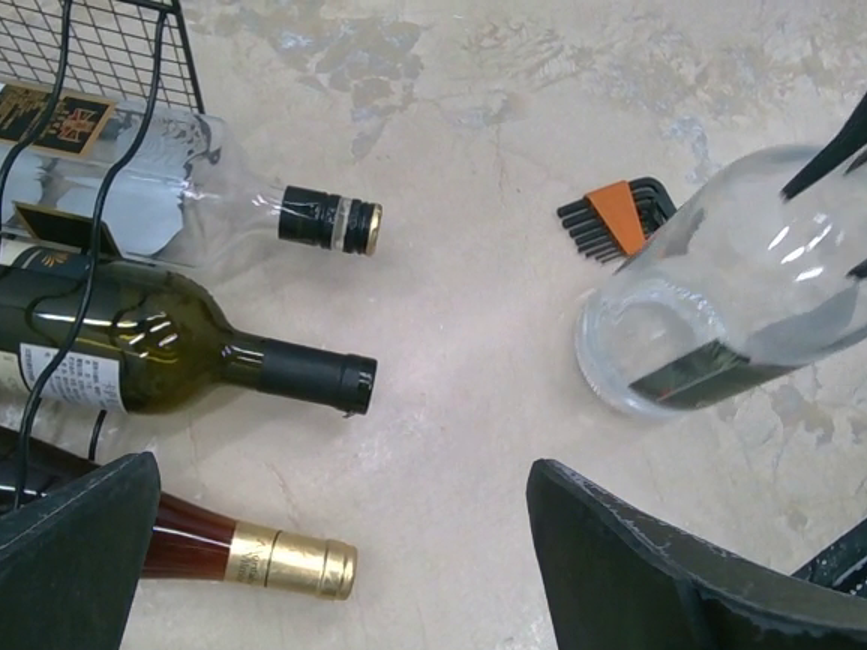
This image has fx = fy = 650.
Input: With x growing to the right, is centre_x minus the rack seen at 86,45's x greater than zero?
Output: yes
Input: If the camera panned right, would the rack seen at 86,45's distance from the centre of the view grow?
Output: yes
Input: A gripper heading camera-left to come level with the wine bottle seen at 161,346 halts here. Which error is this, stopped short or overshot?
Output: stopped short
